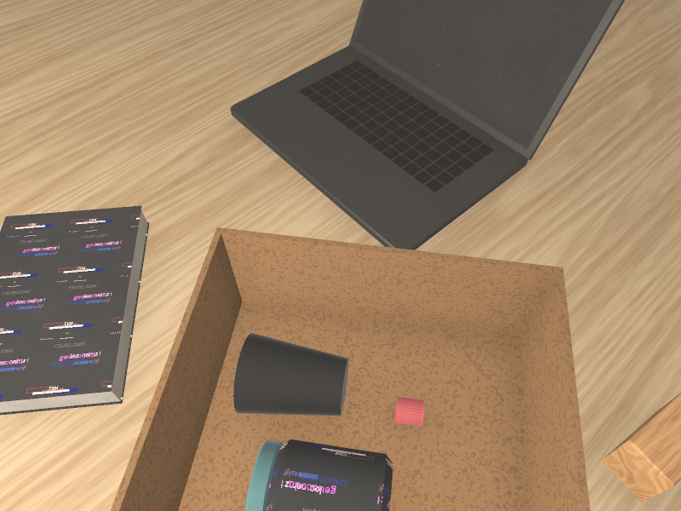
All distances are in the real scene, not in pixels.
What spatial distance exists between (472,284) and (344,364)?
5.27 inches

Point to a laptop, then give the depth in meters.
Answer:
[428,106], 0.739 meters

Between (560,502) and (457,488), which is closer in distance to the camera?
(560,502)

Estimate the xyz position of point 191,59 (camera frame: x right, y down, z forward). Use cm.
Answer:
(-23.4, -30.7, 83.1)

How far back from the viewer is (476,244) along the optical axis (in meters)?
0.61

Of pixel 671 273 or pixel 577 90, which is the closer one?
pixel 671 273

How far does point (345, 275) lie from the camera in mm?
495

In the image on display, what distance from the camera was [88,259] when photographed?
0.57 metres

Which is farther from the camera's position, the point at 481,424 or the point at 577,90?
the point at 577,90

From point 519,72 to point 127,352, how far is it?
1.818 feet

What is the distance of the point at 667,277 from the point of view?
22.87 inches

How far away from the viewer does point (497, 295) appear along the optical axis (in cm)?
48.2

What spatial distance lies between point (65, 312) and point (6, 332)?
55mm

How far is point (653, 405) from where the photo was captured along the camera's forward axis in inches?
19.54

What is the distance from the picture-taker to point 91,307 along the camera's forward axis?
0.53 m

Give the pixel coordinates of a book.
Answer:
[68,307]

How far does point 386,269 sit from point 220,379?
19.4cm

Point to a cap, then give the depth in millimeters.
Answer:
(409, 411), 470 millimeters

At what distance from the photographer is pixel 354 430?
48.3 centimetres

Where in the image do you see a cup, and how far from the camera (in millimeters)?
(288, 379), 446 millimeters

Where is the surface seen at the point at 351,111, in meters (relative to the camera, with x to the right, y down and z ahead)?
(0.016, -0.199, 0.733)
